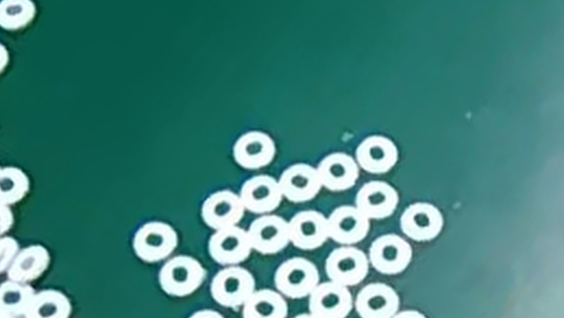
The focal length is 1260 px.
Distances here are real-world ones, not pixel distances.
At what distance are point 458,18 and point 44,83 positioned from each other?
11.6cm

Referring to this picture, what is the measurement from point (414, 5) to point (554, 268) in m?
0.088

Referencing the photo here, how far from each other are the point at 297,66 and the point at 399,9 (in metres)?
0.034

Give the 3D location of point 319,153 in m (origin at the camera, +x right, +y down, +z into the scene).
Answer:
(0.010, -0.001, 0.334)

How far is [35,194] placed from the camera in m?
0.336

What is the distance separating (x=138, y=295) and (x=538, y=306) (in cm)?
10.0

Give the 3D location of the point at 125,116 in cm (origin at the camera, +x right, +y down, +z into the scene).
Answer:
(-4.2, -1.1, 34.7)

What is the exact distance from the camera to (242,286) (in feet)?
1.040

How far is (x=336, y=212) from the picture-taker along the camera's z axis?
1.064 feet

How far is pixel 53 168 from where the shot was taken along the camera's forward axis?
340 millimetres

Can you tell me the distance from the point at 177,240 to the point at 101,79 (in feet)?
0.182

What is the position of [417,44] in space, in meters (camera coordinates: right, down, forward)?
(0.038, -0.032, 0.350)

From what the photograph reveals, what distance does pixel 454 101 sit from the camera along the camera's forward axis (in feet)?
1.117

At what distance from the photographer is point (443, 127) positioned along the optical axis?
336 mm

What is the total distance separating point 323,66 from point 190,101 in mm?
37

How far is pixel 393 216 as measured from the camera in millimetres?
323

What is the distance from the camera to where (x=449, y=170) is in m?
0.329

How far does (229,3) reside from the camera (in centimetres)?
36.0
